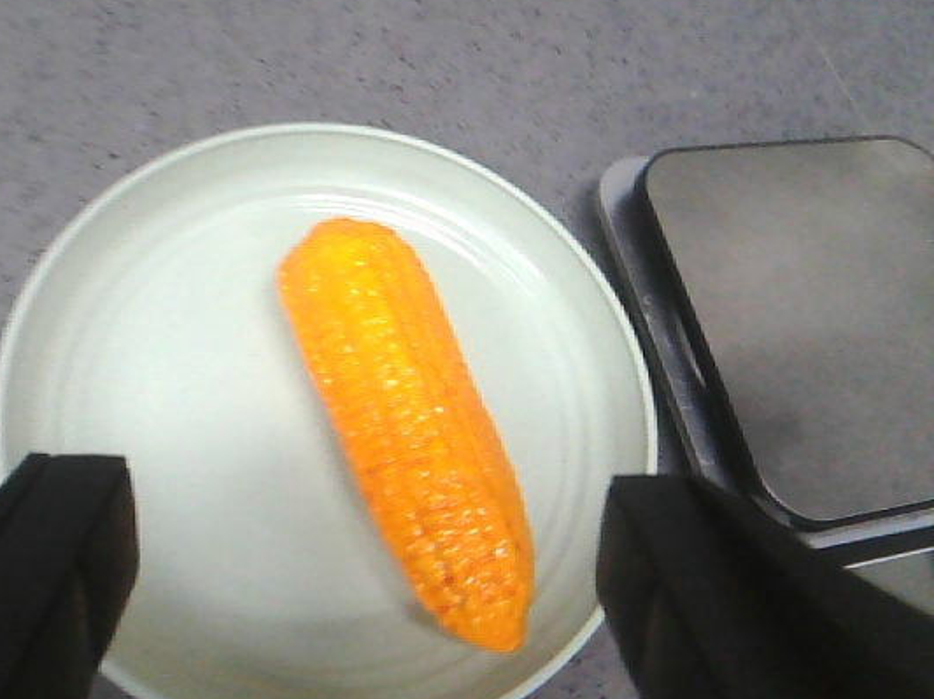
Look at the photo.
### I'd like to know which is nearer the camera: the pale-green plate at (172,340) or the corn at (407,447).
corn

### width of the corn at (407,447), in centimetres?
4.5

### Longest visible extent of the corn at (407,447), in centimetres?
13.5

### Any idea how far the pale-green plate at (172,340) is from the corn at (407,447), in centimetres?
8.9

